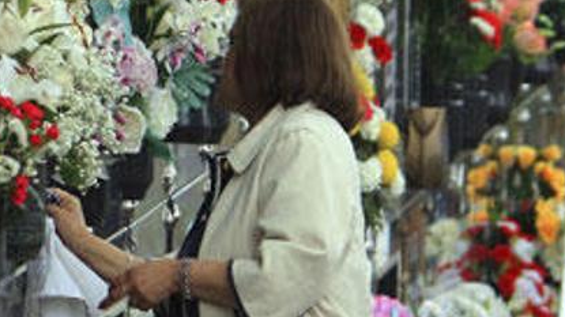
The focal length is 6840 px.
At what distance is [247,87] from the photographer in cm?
1226

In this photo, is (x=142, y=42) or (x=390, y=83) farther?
(x=390, y=83)

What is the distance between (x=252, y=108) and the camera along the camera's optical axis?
12292 mm

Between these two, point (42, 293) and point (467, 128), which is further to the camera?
point (467, 128)

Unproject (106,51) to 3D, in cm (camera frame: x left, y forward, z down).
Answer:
(33, 1302, -20)

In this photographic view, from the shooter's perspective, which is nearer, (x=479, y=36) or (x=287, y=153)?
(x=287, y=153)

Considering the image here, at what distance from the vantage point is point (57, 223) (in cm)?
1272

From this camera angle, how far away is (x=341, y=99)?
12.2 m

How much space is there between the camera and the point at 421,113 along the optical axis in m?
21.2

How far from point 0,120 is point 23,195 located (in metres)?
0.17

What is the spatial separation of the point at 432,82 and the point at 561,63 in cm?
363

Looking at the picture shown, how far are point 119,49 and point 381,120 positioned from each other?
5321 mm

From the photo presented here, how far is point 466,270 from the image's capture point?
23.0 meters

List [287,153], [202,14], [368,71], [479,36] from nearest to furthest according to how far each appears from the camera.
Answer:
[287,153] → [202,14] → [368,71] → [479,36]

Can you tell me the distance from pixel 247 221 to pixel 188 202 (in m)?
4.16

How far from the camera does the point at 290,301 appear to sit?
11846mm

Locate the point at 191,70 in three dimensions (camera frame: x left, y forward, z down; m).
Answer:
(0.19, 14.48, -0.19)

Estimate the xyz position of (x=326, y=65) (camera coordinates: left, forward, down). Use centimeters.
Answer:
(-8, 1217, -16)

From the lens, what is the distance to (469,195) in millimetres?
23532

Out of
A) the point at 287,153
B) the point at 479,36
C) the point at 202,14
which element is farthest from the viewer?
the point at 479,36

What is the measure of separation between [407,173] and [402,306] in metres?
2.58

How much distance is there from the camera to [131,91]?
13422 mm

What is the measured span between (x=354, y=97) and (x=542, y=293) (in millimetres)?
10424
